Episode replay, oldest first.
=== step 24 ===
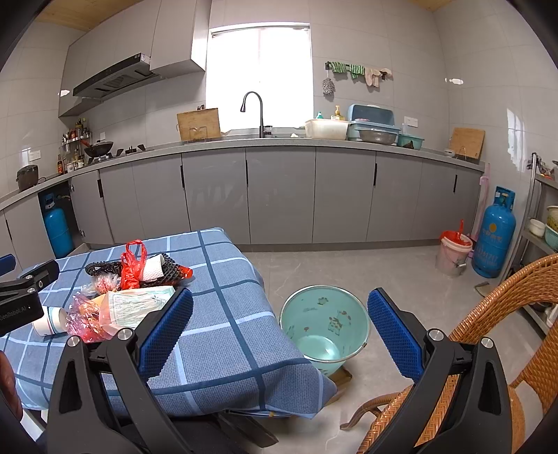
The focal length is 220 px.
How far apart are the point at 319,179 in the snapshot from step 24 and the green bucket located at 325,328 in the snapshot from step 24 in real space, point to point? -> 37 inches
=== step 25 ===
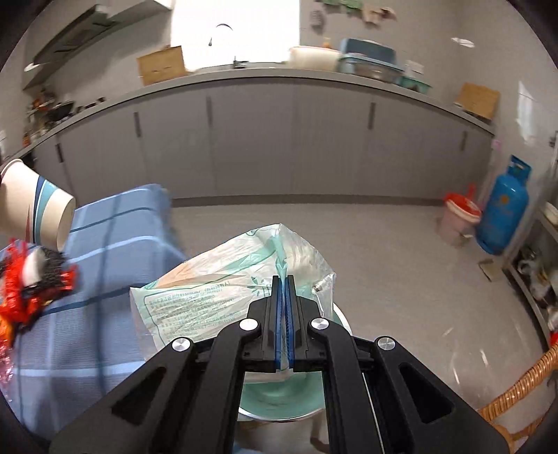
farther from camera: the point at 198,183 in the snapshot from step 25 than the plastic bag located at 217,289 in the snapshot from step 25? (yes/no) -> yes
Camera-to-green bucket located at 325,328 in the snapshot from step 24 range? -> 24 inches
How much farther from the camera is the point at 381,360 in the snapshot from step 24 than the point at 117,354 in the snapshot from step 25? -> 21 inches
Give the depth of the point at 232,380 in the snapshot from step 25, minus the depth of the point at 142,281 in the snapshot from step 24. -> -12 inches
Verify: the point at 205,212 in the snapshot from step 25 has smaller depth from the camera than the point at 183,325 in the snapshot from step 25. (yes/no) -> no
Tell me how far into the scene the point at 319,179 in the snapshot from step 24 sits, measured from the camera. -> 51 inches
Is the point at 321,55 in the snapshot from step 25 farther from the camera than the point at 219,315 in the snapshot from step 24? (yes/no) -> yes
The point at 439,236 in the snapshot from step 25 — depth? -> 42 inches
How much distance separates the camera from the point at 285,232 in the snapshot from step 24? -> 57 inches
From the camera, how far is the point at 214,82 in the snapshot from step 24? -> 59 inches
